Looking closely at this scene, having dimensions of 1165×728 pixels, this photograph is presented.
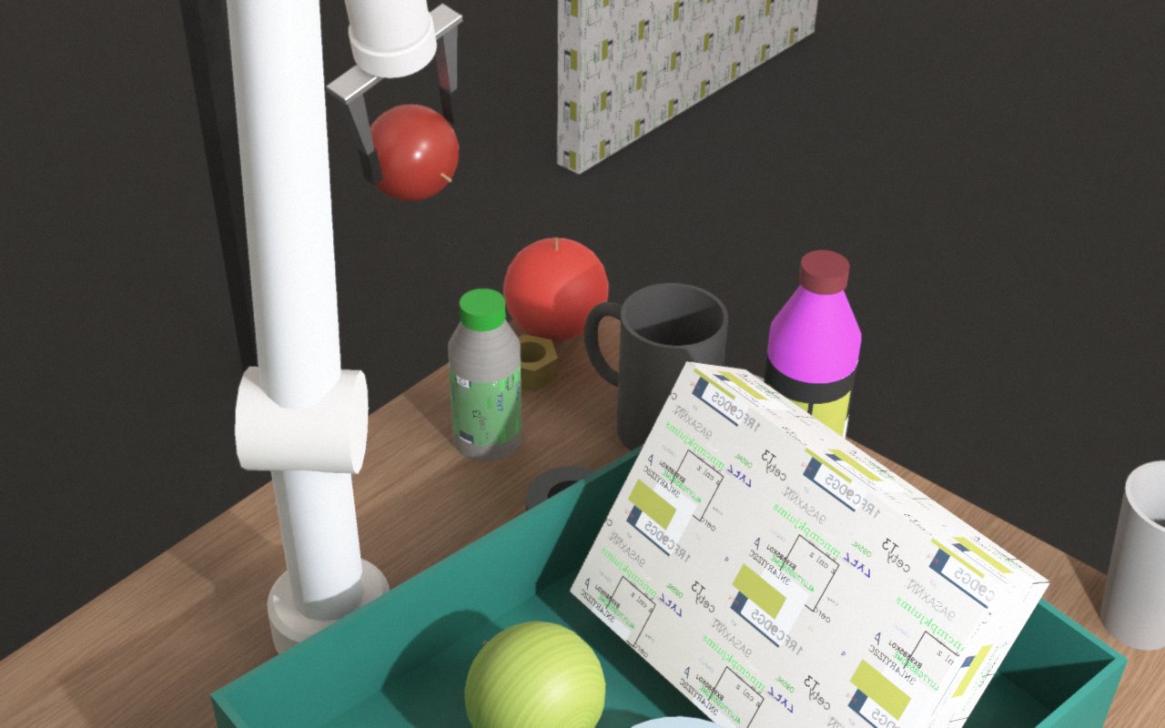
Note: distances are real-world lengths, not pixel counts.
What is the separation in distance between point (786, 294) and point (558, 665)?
1804 mm

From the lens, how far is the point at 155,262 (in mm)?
2605

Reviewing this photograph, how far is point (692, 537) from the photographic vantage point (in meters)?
0.855

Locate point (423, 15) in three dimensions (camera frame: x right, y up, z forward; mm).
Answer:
(-115, 253, 1088)

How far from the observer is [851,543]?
31.11 inches

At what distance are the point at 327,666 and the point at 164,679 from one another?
121 millimetres

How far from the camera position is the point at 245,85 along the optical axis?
2.349 ft

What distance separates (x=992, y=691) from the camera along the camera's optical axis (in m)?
0.897

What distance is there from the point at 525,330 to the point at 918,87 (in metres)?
2.185

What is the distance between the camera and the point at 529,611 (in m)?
0.940

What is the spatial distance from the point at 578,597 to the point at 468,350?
0.190 m

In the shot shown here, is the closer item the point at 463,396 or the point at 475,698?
the point at 475,698

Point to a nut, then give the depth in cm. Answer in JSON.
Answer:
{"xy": [537, 362], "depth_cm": 110.3}

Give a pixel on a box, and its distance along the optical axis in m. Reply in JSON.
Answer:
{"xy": [797, 571], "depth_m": 0.810}

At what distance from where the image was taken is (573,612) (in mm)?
940

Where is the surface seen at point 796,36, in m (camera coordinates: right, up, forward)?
(0.465, 0.710, 3.250)

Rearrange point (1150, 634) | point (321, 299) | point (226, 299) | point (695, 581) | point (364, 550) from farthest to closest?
point (226, 299), point (364, 550), point (1150, 634), point (695, 581), point (321, 299)

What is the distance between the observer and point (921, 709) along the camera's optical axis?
75.8 cm

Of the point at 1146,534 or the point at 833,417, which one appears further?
the point at 833,417
